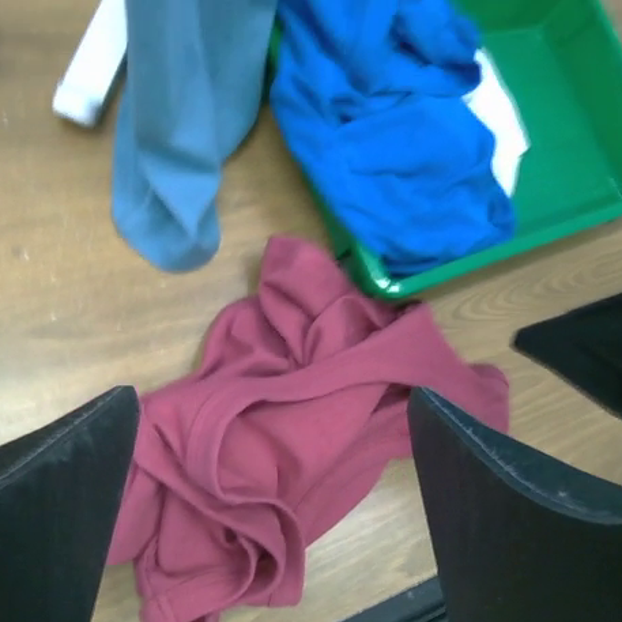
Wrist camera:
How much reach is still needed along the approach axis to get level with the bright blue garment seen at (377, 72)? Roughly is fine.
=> Approx. 0.34m.
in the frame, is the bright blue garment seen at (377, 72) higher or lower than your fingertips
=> Higher.
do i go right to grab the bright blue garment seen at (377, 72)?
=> Yes
